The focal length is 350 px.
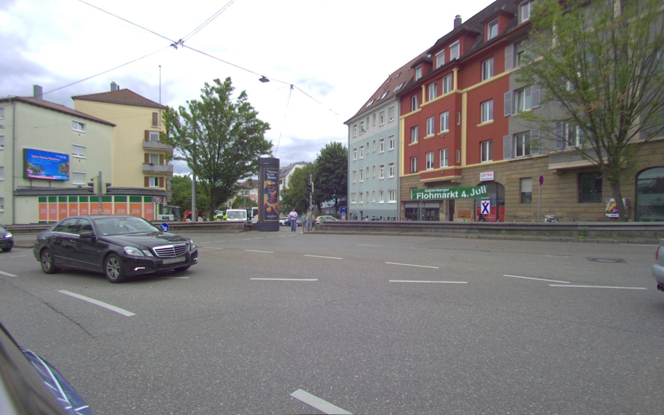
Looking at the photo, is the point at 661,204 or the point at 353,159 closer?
the point at 661,204

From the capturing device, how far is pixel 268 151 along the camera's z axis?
2740cm

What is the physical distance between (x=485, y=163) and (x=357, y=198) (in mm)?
23419

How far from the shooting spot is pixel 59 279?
7781 mm

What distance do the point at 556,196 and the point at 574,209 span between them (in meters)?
1.42

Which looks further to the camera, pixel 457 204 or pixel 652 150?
pixel 457 204

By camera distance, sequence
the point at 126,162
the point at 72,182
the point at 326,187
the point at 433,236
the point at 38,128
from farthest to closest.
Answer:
the point at 326,187 → the point at 126,162 → the point at 72,182 → the point at 38,128 → the point at 433,236

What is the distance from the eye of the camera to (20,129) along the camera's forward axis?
32680mm

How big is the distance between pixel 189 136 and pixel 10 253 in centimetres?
1072

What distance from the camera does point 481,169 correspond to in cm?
2865

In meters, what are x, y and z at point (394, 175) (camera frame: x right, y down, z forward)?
(7.92, -3.50, 40.68)

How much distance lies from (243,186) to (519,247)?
1986cm

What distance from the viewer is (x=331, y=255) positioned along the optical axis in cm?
1121

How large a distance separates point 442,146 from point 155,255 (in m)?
28.7

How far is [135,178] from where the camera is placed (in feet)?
143

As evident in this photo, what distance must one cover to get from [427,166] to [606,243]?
22.7 meters

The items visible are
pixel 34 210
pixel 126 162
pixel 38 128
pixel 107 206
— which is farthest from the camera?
pixel 126 162

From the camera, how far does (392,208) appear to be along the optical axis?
4104 centimetres

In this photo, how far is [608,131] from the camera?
1491cm

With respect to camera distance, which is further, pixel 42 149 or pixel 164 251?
pixel 42 149

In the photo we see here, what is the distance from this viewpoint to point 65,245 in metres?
8.11

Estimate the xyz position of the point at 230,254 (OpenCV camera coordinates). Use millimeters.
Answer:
(-3289, 1606, 11797)

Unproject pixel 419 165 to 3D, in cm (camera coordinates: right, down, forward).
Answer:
(975, -424, 3642)
